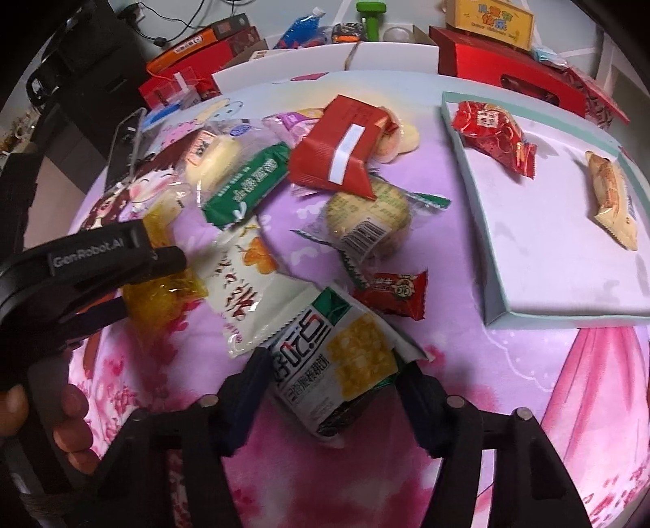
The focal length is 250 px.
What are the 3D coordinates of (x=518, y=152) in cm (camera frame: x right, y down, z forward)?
(14.6, -10.4, 13.1)

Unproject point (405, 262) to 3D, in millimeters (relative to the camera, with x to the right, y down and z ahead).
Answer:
(45, -14, 144)

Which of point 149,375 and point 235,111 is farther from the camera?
point 235,111

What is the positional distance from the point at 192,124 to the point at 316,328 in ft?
1.232

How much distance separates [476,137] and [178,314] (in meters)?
0.267

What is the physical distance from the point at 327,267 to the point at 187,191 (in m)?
0.171

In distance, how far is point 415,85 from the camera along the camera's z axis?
0.230 meters

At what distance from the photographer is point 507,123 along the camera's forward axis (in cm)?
12.3

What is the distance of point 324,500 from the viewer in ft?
0.325

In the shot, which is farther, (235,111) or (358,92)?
(235,111)

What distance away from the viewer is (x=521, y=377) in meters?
0.106

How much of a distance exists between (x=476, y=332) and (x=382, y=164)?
0.461 feet

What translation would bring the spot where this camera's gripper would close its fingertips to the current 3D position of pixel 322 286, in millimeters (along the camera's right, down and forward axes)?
(-5, -37, 18)

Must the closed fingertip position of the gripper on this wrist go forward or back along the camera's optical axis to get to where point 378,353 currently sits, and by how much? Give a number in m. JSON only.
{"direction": "back", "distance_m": 0.025}

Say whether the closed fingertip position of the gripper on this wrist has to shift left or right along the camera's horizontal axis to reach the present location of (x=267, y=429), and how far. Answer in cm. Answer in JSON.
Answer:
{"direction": "left", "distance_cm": 3.5}

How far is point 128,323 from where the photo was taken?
0.541 ft

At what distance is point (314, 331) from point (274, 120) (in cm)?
17.9

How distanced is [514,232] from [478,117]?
0.317 ft

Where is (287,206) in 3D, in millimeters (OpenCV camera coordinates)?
(-31, -59, 176)

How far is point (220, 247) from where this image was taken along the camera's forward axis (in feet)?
0.526

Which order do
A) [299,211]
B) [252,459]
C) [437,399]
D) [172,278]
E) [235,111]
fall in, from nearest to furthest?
[437,399], [252,459], [172,278], [299,211], [235,111]

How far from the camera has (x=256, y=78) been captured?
321 mm

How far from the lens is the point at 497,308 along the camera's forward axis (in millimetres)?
106

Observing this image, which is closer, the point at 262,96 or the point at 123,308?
the point at 123,308

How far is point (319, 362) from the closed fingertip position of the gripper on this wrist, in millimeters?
24

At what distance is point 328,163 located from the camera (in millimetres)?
131

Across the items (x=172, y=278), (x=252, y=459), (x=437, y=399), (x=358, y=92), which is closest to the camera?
(x=437, y=399)
